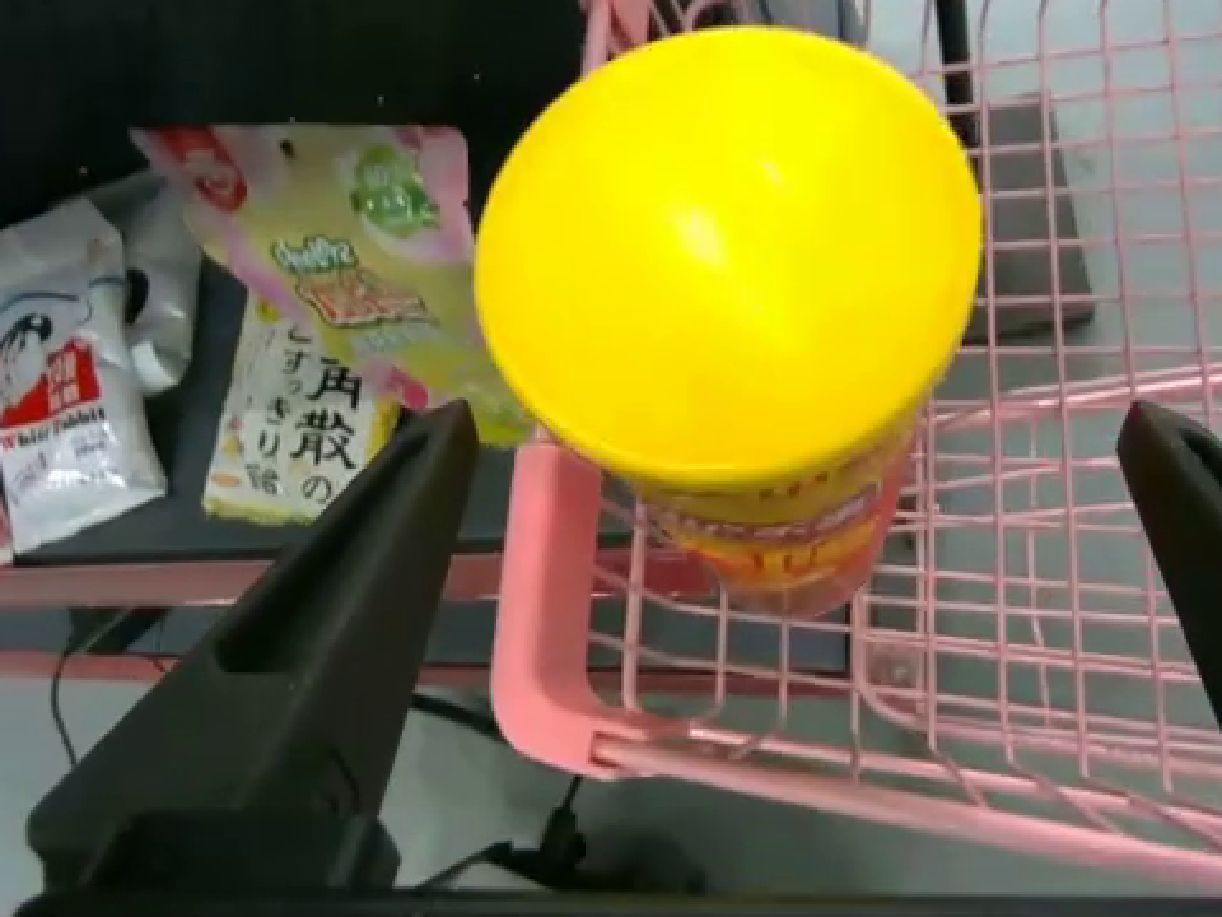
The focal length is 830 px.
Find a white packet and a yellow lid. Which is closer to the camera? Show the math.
White packet: pixel (39, 271), depth: about 57.5 cm
Yellow lid: pixel (729, 230), depth: about 10.8 cm
Depths: 10.8 < 57.5
Closer: yellow lid
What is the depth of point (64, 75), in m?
0.530
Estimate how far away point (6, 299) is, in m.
0.580
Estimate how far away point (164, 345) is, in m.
0.561
